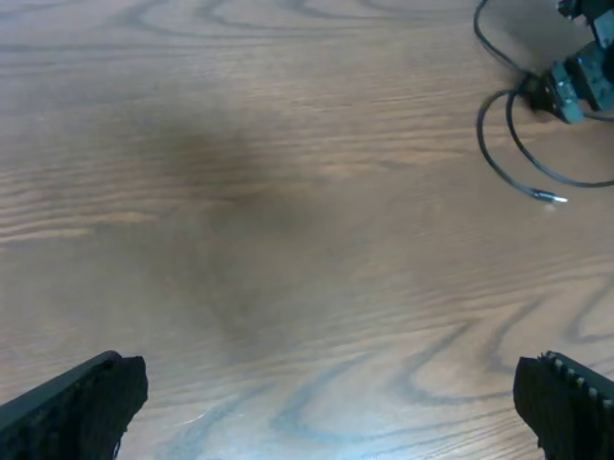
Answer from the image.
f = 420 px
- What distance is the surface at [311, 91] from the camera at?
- 487 mm from the camera.
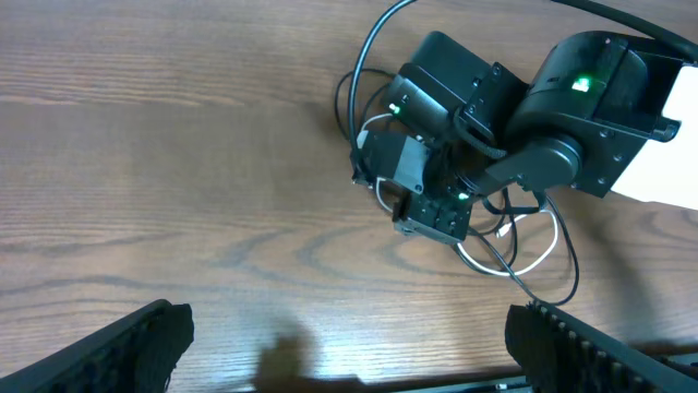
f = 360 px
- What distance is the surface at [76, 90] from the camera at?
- 481 mm from the camera.
